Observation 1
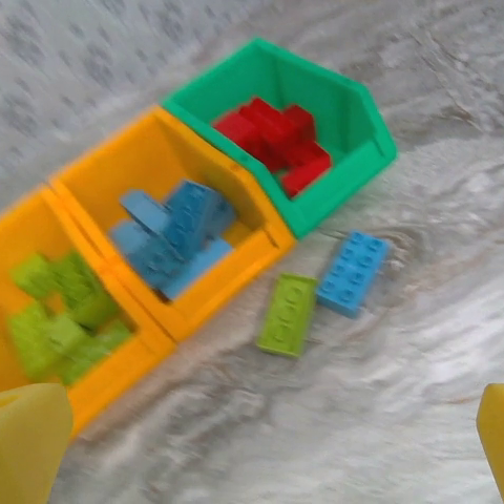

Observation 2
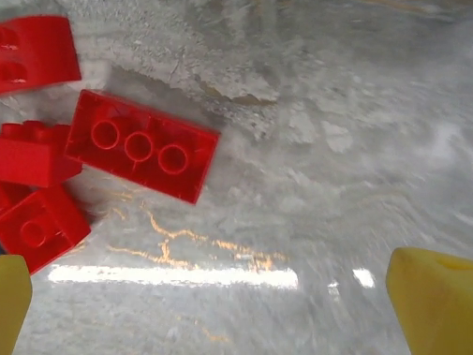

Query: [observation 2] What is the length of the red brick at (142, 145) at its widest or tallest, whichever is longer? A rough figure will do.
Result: About 6 cm.
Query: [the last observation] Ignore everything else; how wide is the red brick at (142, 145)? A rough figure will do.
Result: My estimate is 3 cm.
